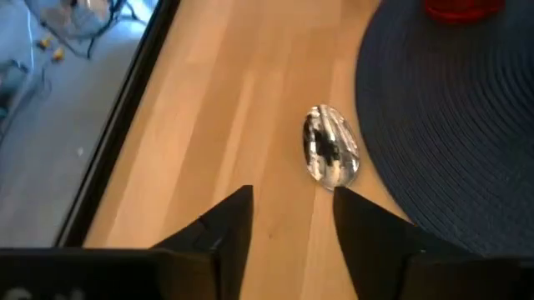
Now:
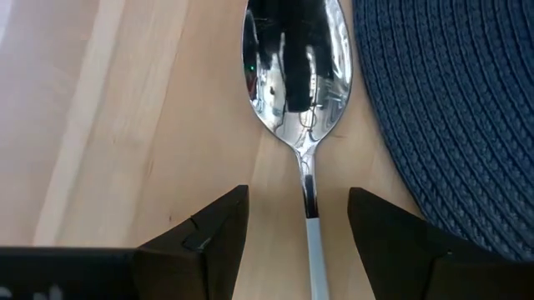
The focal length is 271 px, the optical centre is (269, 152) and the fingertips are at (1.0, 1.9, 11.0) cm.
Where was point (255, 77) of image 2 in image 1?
[309, 155]
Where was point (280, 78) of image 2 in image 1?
[322, 154]
